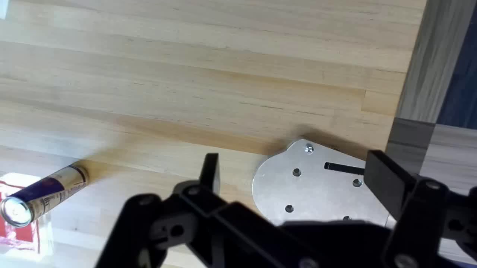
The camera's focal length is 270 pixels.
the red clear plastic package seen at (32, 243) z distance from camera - 59.7 centimeters
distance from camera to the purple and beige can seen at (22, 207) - 40.9 centimeters
